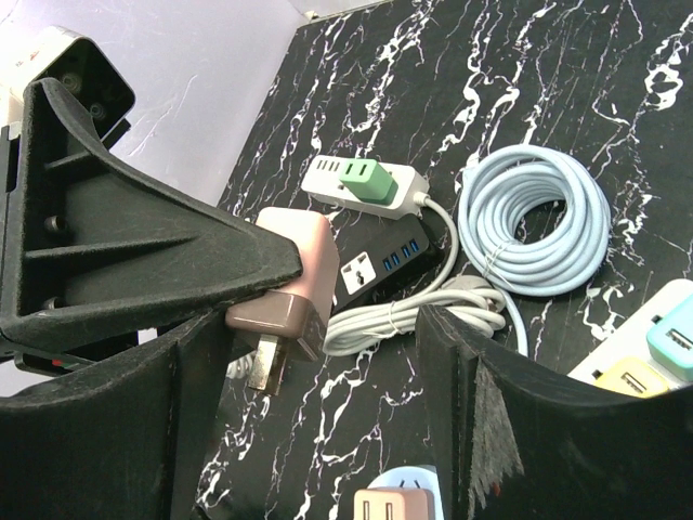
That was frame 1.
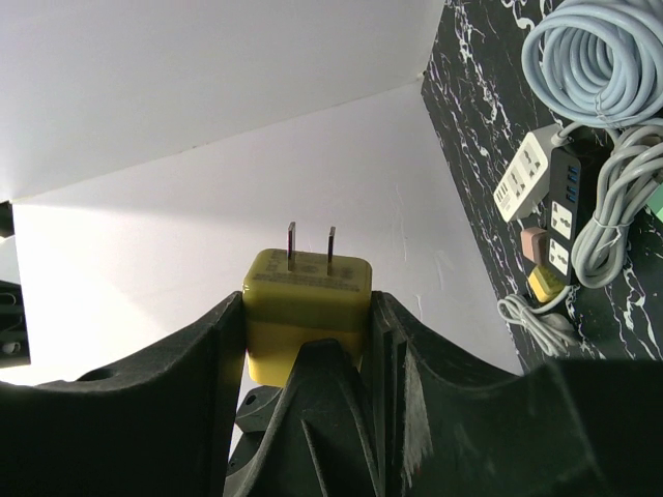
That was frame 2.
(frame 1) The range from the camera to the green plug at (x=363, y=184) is 40cm.
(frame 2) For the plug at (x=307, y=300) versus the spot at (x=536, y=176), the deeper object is the spot at (x=536, y=176).
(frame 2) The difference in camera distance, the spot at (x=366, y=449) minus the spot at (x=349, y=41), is -58cm.
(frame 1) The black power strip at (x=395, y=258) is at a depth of 40cm.
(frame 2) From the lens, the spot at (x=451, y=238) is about 83cm away.
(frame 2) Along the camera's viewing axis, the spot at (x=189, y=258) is 86cm out.
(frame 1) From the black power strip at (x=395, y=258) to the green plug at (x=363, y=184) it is 8cm.
